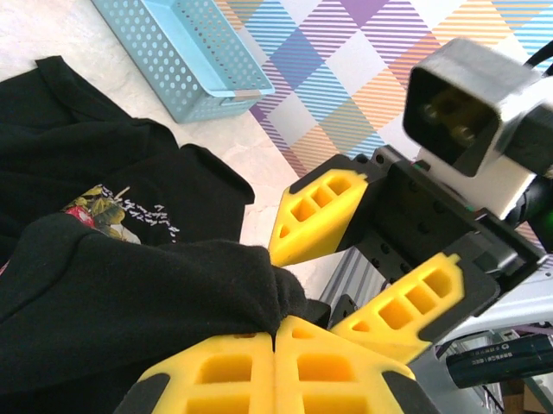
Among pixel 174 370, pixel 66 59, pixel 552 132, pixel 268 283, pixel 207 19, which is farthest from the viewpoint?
pixel 207 19

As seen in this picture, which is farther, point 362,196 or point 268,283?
point 362,196

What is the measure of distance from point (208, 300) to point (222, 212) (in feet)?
1.255

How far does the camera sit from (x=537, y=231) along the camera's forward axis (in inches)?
9.20

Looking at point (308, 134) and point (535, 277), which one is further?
point (308, 134)

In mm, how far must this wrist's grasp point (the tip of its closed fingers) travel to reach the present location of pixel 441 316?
75

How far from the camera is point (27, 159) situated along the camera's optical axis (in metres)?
0.315

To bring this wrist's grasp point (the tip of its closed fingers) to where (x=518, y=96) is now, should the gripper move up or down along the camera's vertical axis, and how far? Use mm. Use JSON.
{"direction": "up", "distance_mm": 73}

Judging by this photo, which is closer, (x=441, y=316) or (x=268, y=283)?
(x=268, y=283)

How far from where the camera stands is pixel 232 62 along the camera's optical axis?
659 millimetres

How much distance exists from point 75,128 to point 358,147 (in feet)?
1.752

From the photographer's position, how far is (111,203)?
1.158 ft

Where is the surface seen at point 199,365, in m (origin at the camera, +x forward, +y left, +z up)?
(0.067, 0.014, -0.031)

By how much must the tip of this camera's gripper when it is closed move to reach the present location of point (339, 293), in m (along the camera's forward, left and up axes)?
(0.507, -0.119, -0.116)

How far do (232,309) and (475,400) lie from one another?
3.029ft

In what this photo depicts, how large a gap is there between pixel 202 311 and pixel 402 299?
8.7 cm

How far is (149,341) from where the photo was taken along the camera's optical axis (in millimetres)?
85

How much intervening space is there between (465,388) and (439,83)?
0.854 m

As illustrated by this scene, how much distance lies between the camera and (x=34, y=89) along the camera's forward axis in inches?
14.68

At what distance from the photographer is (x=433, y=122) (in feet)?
0.476

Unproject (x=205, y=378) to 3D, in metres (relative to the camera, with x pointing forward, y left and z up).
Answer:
(0.069, 0.014, -0.035)

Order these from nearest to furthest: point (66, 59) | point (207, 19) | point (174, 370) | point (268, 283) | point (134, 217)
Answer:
point (174, 370) → point (268, 283) → point (134, 217) → point (66, 59) → point (207, 19)

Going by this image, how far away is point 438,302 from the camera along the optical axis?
133mm

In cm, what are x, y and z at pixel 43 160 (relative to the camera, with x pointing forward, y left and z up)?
(32.8, 22.2, 4.6)

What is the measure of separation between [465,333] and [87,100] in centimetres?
54.0

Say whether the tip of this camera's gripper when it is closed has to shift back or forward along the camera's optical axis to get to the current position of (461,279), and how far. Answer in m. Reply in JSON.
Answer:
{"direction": "forward", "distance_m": 0.044}

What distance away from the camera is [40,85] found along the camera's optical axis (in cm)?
37.9
